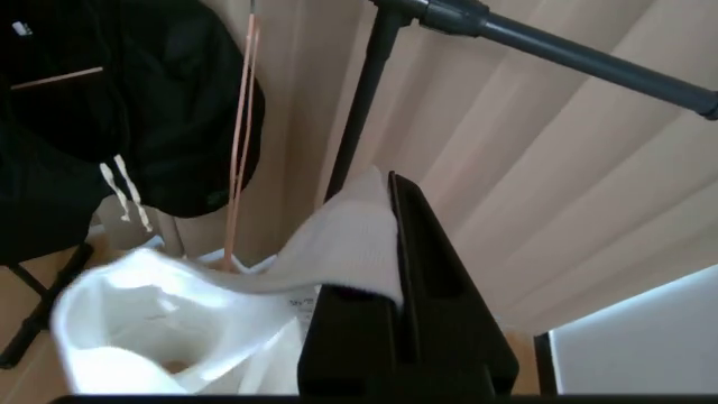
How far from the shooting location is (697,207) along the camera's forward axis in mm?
773

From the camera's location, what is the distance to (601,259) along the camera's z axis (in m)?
0.992

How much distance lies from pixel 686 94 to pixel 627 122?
0.402m

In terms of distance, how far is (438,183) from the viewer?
87.1 centimetres

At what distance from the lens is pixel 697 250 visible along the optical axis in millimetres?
885

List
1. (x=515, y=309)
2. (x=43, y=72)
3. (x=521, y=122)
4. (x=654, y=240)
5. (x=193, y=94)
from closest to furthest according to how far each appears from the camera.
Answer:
(x=43, y=72) < (x=193, y=94) < (x=521, y=122) < (x=654, y=240) < (x=515, y=309)

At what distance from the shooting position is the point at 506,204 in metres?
0.885

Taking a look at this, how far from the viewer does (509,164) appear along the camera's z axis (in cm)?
77.9

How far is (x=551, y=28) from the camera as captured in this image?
53.2 centimetres

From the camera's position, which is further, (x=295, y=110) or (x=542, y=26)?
(x=295, y=110)

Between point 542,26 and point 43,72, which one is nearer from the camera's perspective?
point 43,72

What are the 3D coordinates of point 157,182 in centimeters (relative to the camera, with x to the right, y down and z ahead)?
(-33.4, -3.5, 60.2)

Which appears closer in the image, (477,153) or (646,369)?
(477,153)

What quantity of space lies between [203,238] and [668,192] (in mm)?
1271

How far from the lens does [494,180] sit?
0.826 m

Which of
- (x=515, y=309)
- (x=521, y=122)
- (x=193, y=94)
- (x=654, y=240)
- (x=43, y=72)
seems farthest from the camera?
(x=515, y=309)

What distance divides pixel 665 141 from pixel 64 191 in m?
0.972

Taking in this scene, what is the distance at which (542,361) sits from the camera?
1407mm

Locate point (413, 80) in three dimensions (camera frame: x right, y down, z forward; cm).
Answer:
(10.2, -22.5, 66.3)

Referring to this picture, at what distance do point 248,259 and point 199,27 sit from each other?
37.55 inches

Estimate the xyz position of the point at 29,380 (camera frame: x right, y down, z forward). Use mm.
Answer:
(-924, 499, 1011)

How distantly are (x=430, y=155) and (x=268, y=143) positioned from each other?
374mm

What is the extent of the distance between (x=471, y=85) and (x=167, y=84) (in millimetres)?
487
